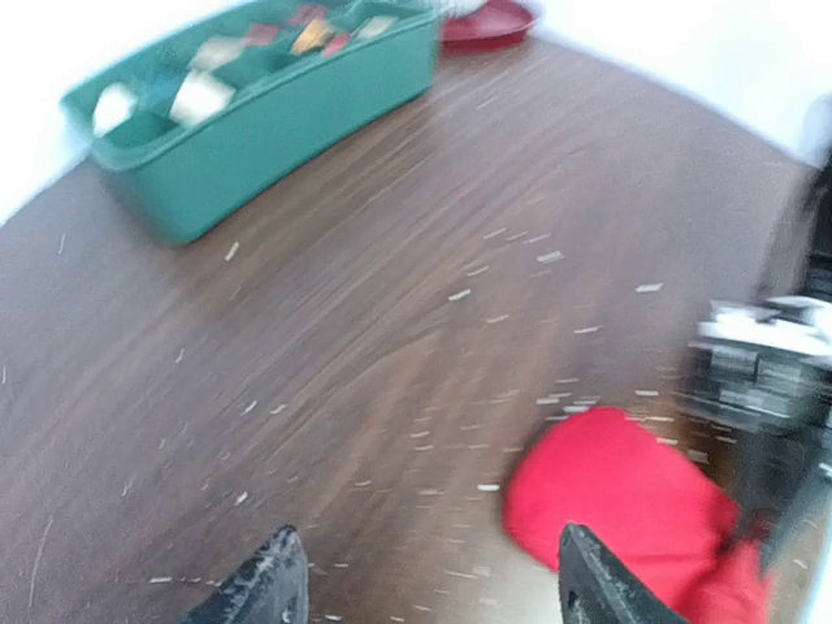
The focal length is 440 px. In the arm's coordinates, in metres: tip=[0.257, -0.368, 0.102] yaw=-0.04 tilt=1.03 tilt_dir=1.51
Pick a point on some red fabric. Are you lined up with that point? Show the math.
Red fabric: pixel (599, 473)
Where the gripper would land if lowered straight down: (428, 565)
Offset right in the image ≈ 0.080 m
Offset up in the image ≈ 0.038 m
Image right, in the arm's axes = (cos(yaw), sin(yaw)) = (cos(-0.04), sin(-0.04)) = (0.999, -0.040)
Image up, in the arm's axes = (-sin(yaw), cos(yaw)) = (0.040, 0.999)
Move = offset right × image right + offset up × image up = 0.080 × (0.999, -0.040) + 0.038 × (0.040, 0.999) = (0.081, 0.035) m
New position = tip + move = (0.257, -0.368) + (0.081, 0.035) = (0.338, -0.333) m
Distance to move = √(0.081² + 0.035²) = 0.088 m
Lined up (within 0.02 m)? 0.088 ≥ 0.02, so no
